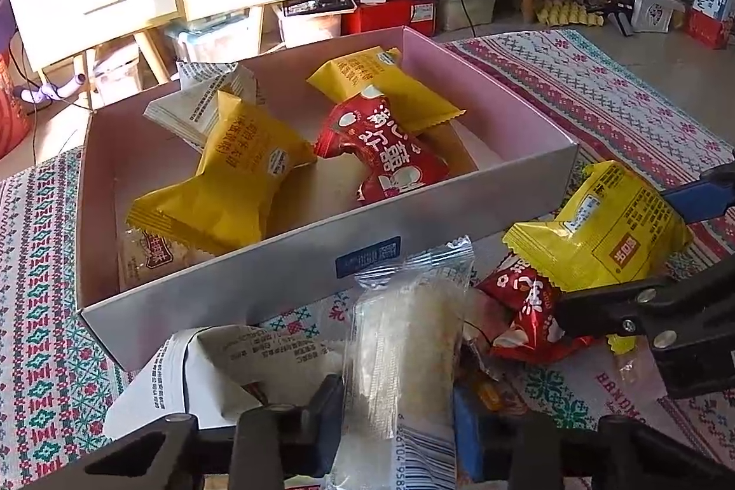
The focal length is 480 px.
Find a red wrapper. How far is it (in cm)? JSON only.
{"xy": [532, 339], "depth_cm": 17.8}
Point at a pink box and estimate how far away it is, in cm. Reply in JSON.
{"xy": [292, 278], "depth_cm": 19.8}
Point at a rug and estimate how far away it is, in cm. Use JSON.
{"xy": [9, 390], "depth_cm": 17.8}
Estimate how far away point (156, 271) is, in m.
0.20
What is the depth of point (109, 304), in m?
0.16
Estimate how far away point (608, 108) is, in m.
0.35
